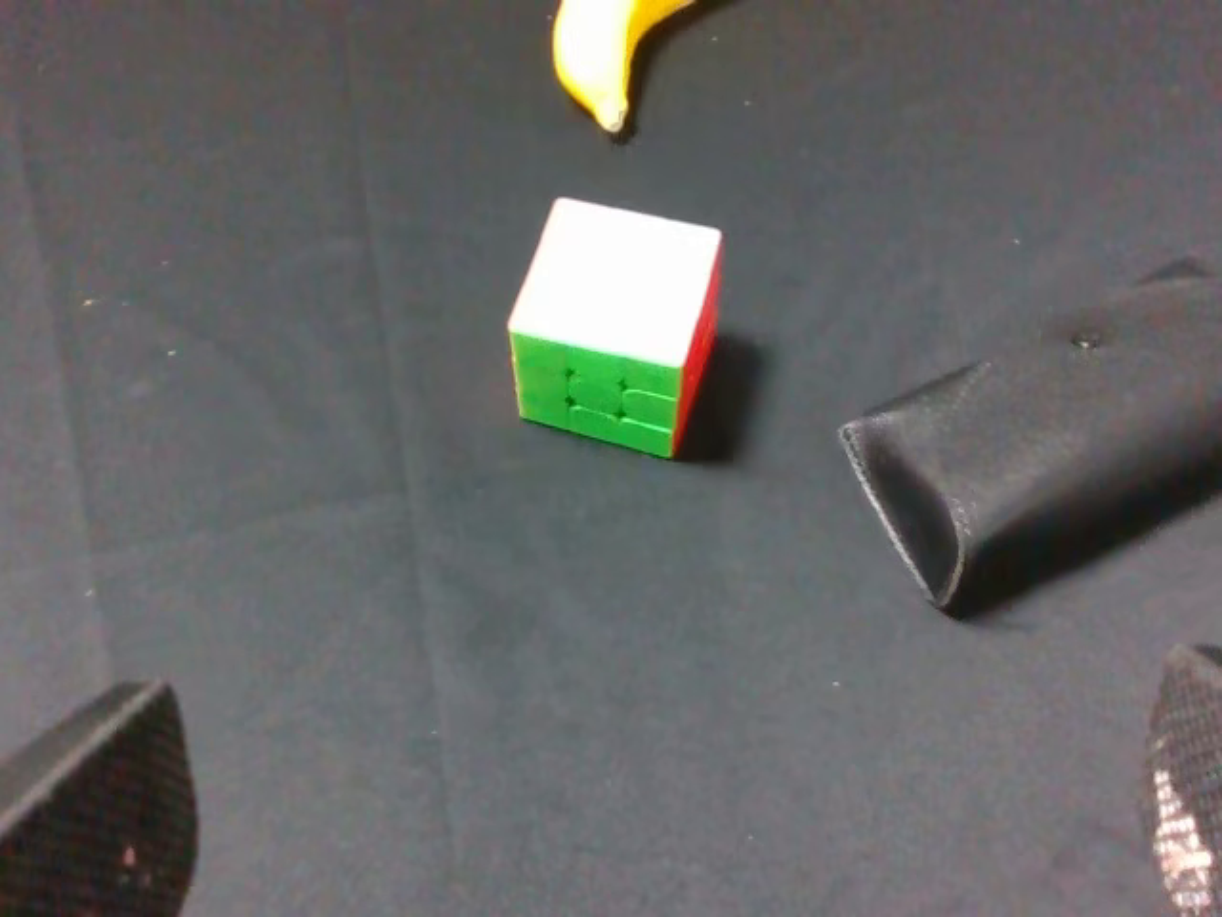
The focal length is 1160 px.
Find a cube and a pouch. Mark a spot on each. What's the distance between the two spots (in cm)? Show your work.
Cube: at (615, 325), depth ~ 35.7 cm
Pouch: at (1051, 449), depth ~ 35.9 cm
Gap across the image ~ 13.9 cm
Depth gap = 35.9 - 35.7 = 0.2 cm
Straight-line distance = sqrt(gap across the image**2 + depth gap**2) = sqrt(13.9**2 + 0.2**2) = 13.9 cm
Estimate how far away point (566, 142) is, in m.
0.470
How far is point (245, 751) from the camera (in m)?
0.347
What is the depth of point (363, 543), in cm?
38.1
